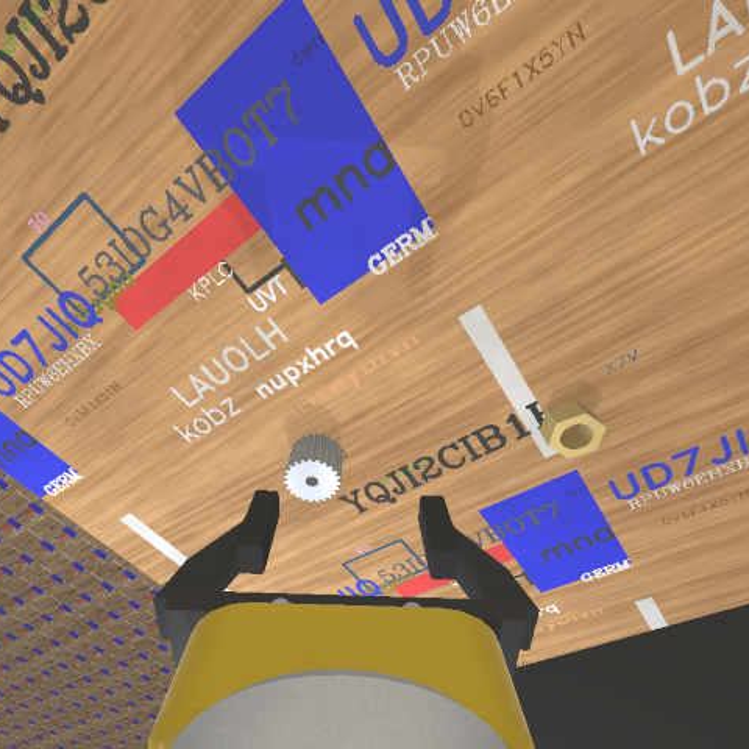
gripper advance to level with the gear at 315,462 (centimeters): 5.3
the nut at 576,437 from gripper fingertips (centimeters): 13.9
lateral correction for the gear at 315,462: left
